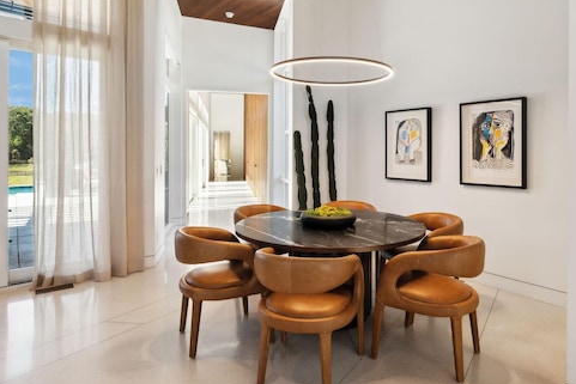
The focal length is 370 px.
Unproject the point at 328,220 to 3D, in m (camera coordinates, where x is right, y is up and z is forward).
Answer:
(0.30, -0.20, 2.65)

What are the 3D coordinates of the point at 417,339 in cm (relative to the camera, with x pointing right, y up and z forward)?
(94, -106, 264)

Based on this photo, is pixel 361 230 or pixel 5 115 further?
pixel 5 115

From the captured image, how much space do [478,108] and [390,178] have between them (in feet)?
4.93

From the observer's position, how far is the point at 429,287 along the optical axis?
2273 mm

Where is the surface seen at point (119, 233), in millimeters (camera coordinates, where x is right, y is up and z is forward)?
(-1788, -439, 4182)

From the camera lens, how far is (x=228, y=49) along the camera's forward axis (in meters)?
7.12

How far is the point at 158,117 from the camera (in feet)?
15.7

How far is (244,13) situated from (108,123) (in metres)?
3.81

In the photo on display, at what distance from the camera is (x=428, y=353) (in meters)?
2.44

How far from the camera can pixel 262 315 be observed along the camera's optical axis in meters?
2.11

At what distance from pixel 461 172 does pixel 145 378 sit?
3.35m

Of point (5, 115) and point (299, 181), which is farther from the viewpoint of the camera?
point (299, 181)

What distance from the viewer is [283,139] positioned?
6.59m

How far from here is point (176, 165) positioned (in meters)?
7.01

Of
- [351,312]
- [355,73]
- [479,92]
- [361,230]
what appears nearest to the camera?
[351,312]

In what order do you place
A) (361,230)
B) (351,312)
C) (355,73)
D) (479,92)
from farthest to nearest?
1. (355,73)
2. (479,92)
3. (361,230)
4. (351,312)

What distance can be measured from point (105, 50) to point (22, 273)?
2.42 metres

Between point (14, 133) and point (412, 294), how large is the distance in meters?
4.03

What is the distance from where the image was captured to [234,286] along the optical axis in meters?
2.53

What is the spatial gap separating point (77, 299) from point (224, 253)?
1945 mm

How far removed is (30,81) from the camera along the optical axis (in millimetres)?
3967
